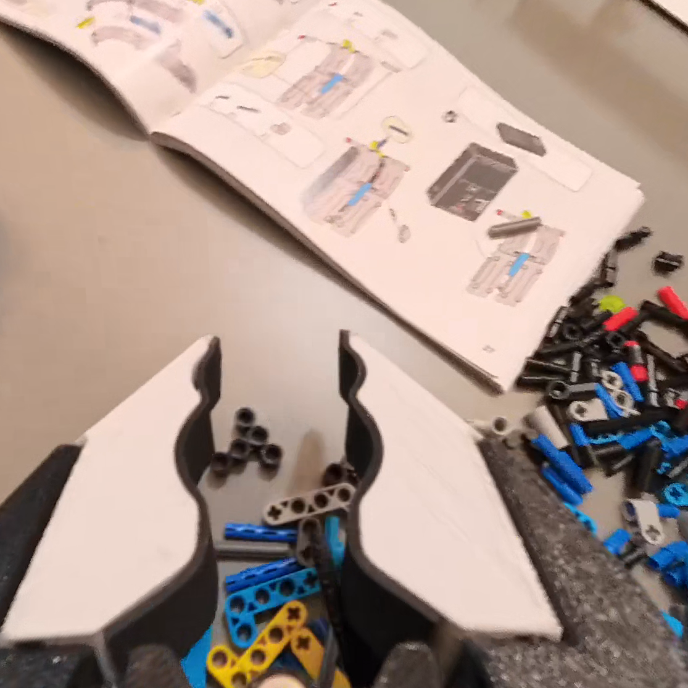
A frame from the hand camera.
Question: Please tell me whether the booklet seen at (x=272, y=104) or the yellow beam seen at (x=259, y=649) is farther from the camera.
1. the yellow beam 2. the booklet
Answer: 2. the booklet

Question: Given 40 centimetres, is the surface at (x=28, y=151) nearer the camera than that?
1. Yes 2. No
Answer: 1. Yes

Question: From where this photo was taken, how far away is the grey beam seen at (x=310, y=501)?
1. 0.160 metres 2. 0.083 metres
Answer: 1. 0.160 metres

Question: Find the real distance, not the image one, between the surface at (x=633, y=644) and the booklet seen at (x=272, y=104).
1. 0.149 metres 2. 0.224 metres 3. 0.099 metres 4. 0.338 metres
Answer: 2. 0.224 metres

